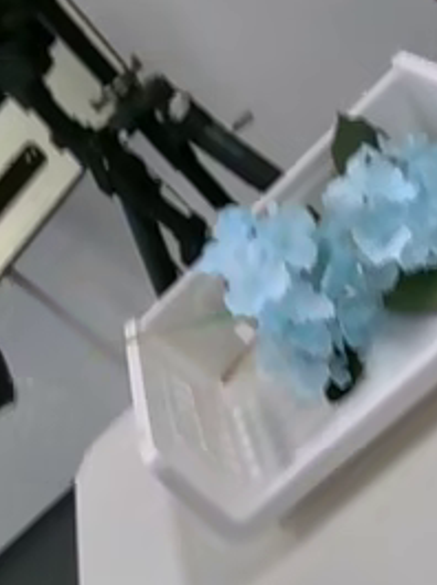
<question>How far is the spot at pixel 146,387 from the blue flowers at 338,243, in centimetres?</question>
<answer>20.0 centimetres</answer>
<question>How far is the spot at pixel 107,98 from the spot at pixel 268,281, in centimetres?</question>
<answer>53.2 centimetres</answer>
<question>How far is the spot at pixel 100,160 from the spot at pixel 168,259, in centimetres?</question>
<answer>17.0 centimetres</answer>
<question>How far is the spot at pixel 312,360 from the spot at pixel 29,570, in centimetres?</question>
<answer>227.1 centimetres</answer>
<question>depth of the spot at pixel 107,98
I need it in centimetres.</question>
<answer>111.1 centimetres</answer>
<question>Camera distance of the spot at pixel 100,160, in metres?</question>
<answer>1.026 metres</answer>
